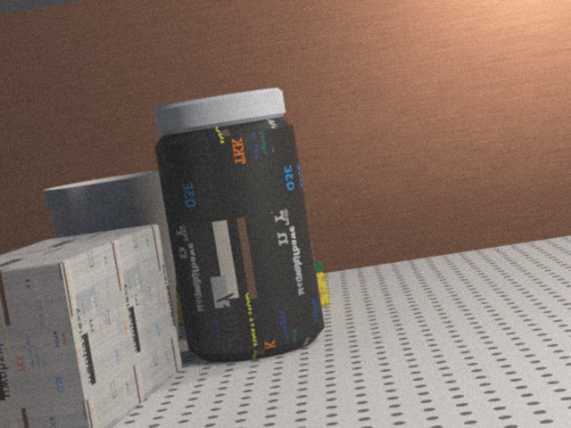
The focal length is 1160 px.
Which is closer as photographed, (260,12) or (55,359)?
(55,359)

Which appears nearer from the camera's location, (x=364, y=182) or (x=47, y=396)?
(x=47, y=396)

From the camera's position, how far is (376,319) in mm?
638

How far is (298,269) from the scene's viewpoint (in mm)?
585

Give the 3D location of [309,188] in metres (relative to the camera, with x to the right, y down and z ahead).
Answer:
(0.023, -0.025, 1.136)

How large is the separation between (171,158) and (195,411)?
0.464 feet

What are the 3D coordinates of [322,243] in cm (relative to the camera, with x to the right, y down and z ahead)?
(3.7, 2.9, 114.1)

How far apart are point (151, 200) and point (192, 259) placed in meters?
0.073

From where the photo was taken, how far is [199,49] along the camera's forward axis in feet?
3.697

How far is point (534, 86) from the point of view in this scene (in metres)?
1.121

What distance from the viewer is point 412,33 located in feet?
3.674

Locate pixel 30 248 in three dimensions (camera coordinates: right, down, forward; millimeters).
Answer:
(-122, 16, 555)

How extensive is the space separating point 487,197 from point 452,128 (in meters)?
0.076

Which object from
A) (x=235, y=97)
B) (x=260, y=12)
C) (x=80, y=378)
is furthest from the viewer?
(x=260, y=12)

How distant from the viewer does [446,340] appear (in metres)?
0.557

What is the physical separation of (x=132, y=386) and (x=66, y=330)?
66 millimetres

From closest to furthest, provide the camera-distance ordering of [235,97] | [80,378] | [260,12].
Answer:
[80,378]
[235,97]
[260,12]

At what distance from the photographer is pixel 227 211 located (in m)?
0.570

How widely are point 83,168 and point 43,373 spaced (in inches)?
27.16

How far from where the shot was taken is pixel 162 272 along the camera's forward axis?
57.9cm

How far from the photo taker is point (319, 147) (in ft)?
3.715

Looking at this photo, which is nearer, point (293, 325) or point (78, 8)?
point (293, 325)

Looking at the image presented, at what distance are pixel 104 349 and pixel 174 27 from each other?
2.225ft
